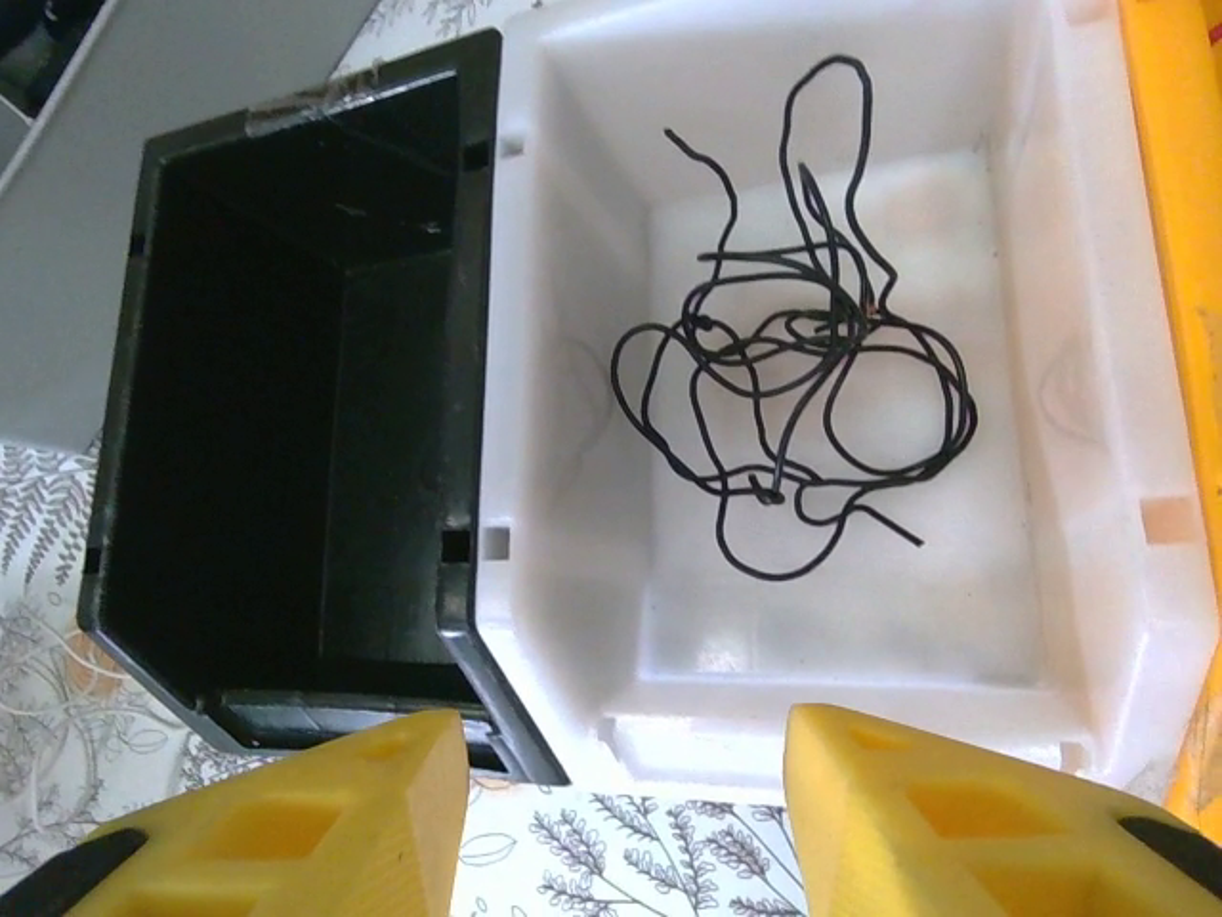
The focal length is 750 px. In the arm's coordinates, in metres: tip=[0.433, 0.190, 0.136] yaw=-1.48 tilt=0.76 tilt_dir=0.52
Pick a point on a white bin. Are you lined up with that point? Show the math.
White bin: at (1045, 631)
Going straight down, the gripper lands at: (758, 694)
Gap right in the picture ≈ 0.063 m
Gap up in the picture ≈ 0.012 m
Picture right, in the arm's axes = (cos(yaw), sin(yaw)) = (cos(-1.48), sin(-1.48)) = (0.091, -0.996)
Picture up, in the arm's axes = (-sin(yaw), cos(yaw)) = (0.996, 0.091)
Move = gap right × picture right + gap up × picture up = 0.063 × (0.091, -0.996) + 0.012 × (0.996, 0.091) = (0.018, -0.062) m
Target = tip + move = (0.433, 0.190) + (0.018, -0.062) = (0.451, 0.128) m
Distance to move = √(0.018² + (-0.062)²) = 0.065 m
Lined up (within 0.02 m)? 0.065 ≥ 0.02, so no
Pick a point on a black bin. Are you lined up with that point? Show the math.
Black bin: at (281, 562)
Going straight down, the gripper lands at: (758, 694)
Gap right in the picture ≈ -0.155 m
Gap up in the picture ≈ 0.039 m
Picture right, in the arm's axes = (cos(yaw), sin(yaw)) = (cos(-1.48), sin(-1.48)) = (0.091, -0.996)
Picture up, in the arm's axes = (-sin(yaw), cos(yaw)) = (0.996, 0.091)
Move = gap right × picture right + gap up × picture up = -0.155 × (0.091, -0.996) + 0.039 × (0.996, 0.091) = (0.025, 0.158) m
Target = tip + move = (0.433, 0.190) + (0.025, 0.158) = (0.458, 0.348) m
Distance to move = √(0.025² + 0.158²) = 0.160 m
Lined up (within 0.02 m)? 0.160 ≥ 0.02, so no
